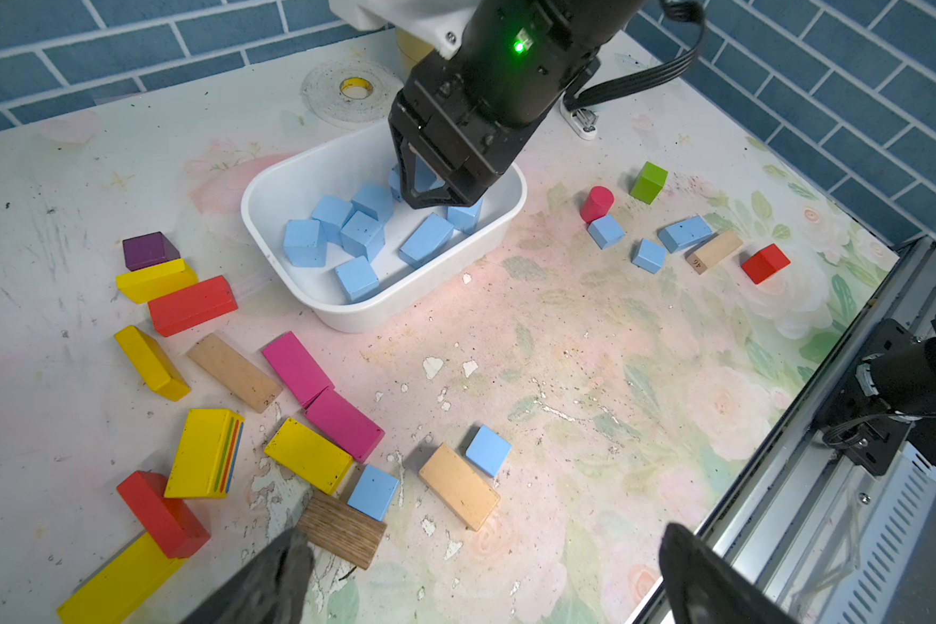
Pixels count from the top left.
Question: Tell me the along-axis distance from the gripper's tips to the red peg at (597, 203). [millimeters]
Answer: 364 mm

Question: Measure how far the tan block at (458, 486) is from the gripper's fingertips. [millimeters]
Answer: 185 mm

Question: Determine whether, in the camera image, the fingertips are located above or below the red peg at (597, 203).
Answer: below

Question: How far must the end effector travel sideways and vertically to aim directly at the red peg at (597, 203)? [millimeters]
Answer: 132 mm right; 20 mm up

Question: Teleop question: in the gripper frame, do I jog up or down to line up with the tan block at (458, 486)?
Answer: down

